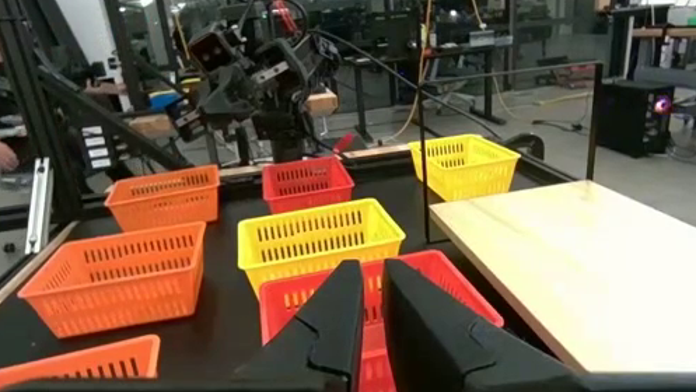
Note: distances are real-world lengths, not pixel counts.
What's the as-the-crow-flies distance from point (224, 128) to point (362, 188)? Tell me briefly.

Close to 25.8 centimeters.

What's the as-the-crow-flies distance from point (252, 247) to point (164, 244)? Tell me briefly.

Close to 10.3 centimeters.

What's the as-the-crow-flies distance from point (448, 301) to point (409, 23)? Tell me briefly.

Close to 376.2 centimeters.

